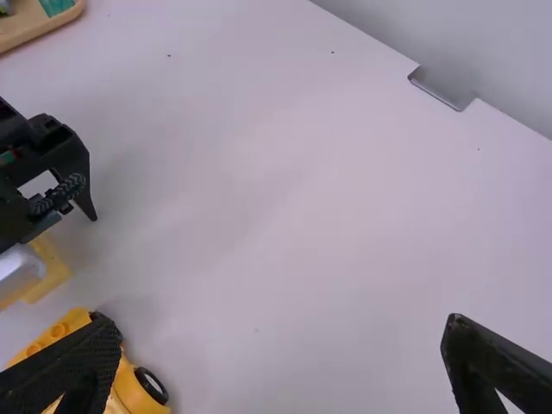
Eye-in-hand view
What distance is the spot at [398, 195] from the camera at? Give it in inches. Approx. 11.1 inches.
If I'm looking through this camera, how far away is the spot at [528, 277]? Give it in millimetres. Approx. 250 millimetres.
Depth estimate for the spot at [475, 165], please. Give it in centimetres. Approx. 29.8 centimetres.
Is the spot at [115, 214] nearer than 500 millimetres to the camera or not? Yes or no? Yes.
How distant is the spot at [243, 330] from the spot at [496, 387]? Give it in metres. Approx. 0.179 metres.
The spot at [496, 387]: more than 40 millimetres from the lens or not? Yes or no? Yes.
